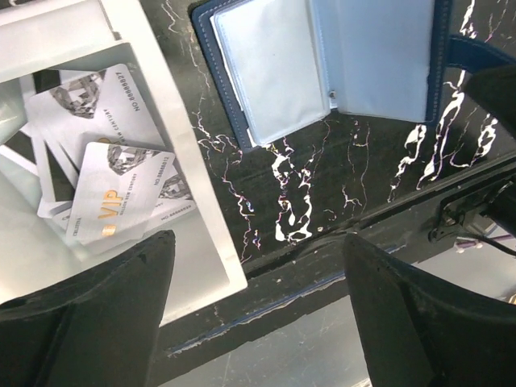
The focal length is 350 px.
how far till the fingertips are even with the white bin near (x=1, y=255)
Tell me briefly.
I'd say 3.0 centimeters.
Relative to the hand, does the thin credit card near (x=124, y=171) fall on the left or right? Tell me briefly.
I'm going with left.
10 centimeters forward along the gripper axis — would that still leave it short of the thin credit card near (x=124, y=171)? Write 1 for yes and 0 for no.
0
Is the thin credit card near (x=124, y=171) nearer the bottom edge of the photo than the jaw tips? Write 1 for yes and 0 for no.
0.
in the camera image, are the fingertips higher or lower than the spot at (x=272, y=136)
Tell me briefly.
In the camera image, the fingertips appear lower than the spot at (x=272, y=136).
